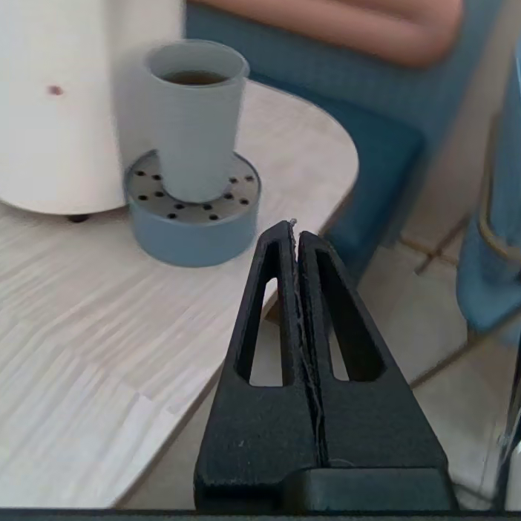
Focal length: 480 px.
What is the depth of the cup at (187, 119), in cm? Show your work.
Real size ≈ 12.7 cm
Opposite edges: (175, 197), (201, 41)
Size in the image = √((201 − 175)² + (197 − 41)²) = 158 px
Depth = focal length × real size / size in the image = 480 × 12.7 / 158 = 38.6 cm
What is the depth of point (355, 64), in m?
1.27
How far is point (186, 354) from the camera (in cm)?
36.7
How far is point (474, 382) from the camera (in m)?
1.23
